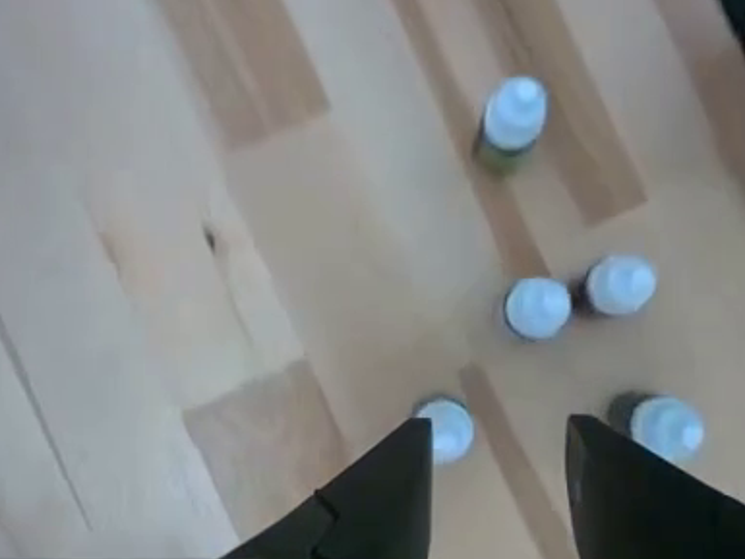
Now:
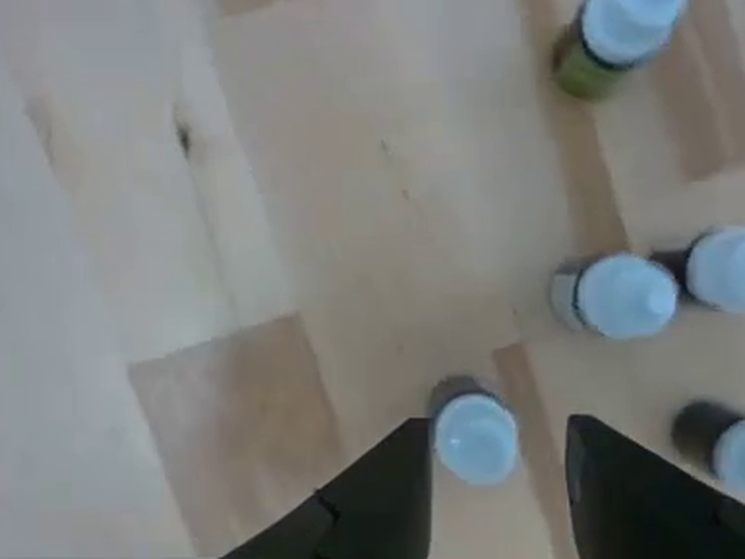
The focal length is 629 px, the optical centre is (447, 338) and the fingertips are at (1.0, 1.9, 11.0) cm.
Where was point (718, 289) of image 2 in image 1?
[607, 300]
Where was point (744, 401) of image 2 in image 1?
[656, 383]
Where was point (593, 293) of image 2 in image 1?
[514, 312]
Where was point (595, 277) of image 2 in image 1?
[514, 301]
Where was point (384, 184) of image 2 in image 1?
[358, 253]
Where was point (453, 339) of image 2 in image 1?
[424, 362]
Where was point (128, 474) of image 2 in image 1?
[189, 497]
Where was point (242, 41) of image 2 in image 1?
[248, 166]
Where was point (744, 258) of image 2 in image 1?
[616, 275]
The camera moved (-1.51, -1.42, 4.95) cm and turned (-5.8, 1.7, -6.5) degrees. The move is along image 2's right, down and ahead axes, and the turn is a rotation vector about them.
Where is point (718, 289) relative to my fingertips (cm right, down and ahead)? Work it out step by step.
Match in image 1: (607, 300)
Lens distortion: small
With the camera's turn undone = (607, 300) rotated by (5.8, -1.7, 6.5) degrees = (596, 254)
Parallax in x = 596 − 718 = -122 px
Pixels from centre = 596 − 447 = 149 px
Depth = (focal length × move right − pixels from centre × move ahead) ÷ parallax = (629 × (-1.51) − 149 × 4.95) ÷ (-122) = (-949.79 − 737.55) ÷ (-122) = -1687.34 ÷ (-122) = 13.8 cm
Right of the camera = (x − centre x) × depth ÷ focal length = (718 − 447) × 13.8 ÷ 629 = 5.9 cm
Down from the camera = (y − centre y) × depth ÷ focal length = (289 − 338) × 13.8 ÷ 629 = -1.1 cm
From the fingertips = (right, down, depth) − fingertips = (5.9, -1.1, 13.8) − (1.0, 1.9, 11.0) = (4.9, -3.0, 2.8) cm
Between the fingers? no
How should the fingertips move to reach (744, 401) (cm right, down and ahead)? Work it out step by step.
Match in image 1: (656, 383)
Lens distortion: small
With the camera's turn undone = (656, 383) rotated by (5.8, -1.7, 6.5) degrees = (632, 341)
Parallax in x = 632 − 744 = -112 px
Pixels from centre = 632 − 447 = 185 px
Depth = (focal length × move right − pixels from centre × move ahead) ÷ parallax = (629 × (-1.51) − 185 × 4.95) ÷ (-112) = (-949.79 − 915.75) ÷ (-112) = -1865.54 ÷ (-112) = 16.7 cm
Right of the camera = (x − centre x) × depth ÷ focal length = (744 − 447) × 16.7 ÷ 629 = 7.9 cm
Down from the camera = (y − centre y) × depth ÷ focal length = (401 − 338) × 16.7 ÷ 629 = 1.7 cm
From the fingertips = (right, down, depth) − fingertips = (7.9, 1.7, 16.7) − (1.0, 1.9, 11.0) = (6.9, -0.2, 5.7) cm
Between the fingers? no
